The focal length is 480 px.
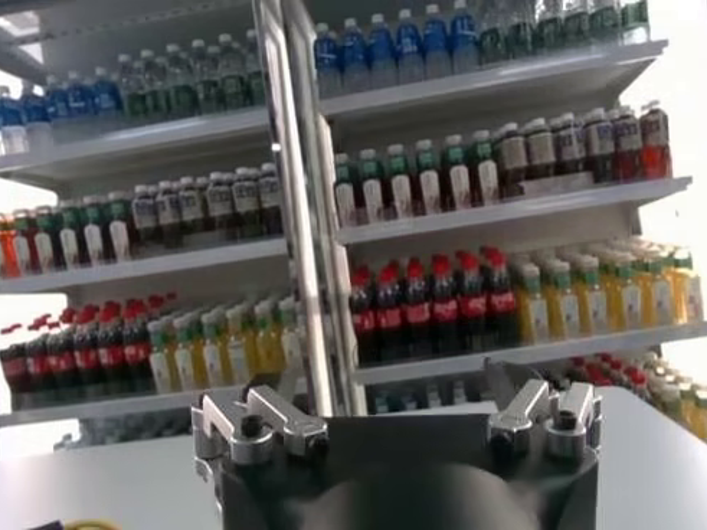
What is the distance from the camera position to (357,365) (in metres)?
1.208

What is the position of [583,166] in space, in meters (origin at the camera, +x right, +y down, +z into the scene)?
(0.578, -0.247, 1.163)

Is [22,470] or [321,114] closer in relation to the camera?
[22,470]

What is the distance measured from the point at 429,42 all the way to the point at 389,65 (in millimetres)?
118

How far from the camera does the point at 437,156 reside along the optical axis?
1.238 m

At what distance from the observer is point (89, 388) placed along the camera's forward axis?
1.318 meters

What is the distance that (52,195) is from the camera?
1.734 meters

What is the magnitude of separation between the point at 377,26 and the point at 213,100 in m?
0.480

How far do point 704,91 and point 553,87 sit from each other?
0.423m

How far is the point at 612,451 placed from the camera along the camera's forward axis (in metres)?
0.457

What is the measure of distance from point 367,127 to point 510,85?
1.382 feet

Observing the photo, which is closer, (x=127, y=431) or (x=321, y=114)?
(x=321, y=114)

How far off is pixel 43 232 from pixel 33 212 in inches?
2.68

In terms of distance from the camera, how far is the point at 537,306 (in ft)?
3.735

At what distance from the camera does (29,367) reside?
4.347 ft

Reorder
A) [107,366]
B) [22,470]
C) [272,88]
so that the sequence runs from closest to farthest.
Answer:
[22,470], [272,88], [107,366]

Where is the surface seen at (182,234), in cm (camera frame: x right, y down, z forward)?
(-46.0, -8.3, 131.6)

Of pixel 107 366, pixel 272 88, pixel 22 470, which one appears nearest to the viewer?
pixel 22 470

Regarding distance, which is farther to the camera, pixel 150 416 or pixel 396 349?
pixel 150 416

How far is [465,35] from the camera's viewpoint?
121.8 centimetres

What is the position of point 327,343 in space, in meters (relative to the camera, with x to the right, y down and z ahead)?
(-0.059, 0.185, 1.132)

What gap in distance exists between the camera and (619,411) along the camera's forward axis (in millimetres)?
538

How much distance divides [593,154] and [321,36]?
740 mm
